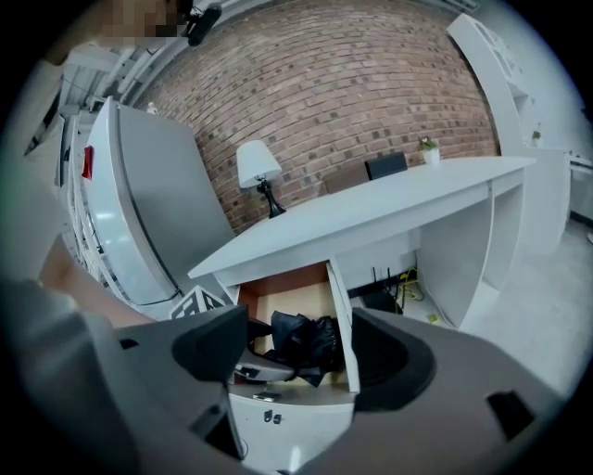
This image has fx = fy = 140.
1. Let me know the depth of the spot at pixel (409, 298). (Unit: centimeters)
70 cm
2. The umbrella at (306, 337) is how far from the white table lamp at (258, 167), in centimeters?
60 cm
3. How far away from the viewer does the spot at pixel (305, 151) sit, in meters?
0.69 m
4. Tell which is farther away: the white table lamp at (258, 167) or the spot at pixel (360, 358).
the white table lamp at (258, 167)
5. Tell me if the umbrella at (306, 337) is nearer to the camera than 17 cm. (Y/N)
N
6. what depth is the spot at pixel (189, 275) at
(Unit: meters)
0.29 m
